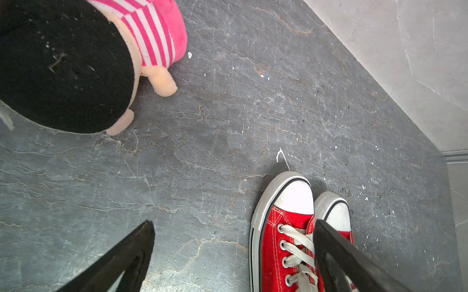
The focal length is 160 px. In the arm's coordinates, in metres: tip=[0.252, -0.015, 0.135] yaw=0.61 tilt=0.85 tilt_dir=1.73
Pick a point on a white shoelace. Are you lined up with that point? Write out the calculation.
White shoelace: at (303, 238)
Spot straight below the gripper: (189, 209)
Offset right in the image ≈ 0.126 m
Offset up in the image ≈ -0.033 m
Image right, in the arm's axes = (cos(yaw), sin(yaw)) = (cos(0.61), sin(0.61)) = (0.820, 0.573)
Image up, in the arm's axes = (-sin(yaw), cos(yaw)) = (-0.573, 0.820)
Move = offset right · image right + offset up · image up = 0.126 · (0.820, 0.573) + (-0.033) · (-0.573, 0.820) = (0.122, 0.045) m
Goal = tip + move = (0.252, -0.015) + (0.122, 0.045) = (0.374, 0.030) m
Length of the move = √(0.122² + 0.045²) = 0.130 m
Lined up (within 0.02 m)? 0.130 ≥ 0.02, so no
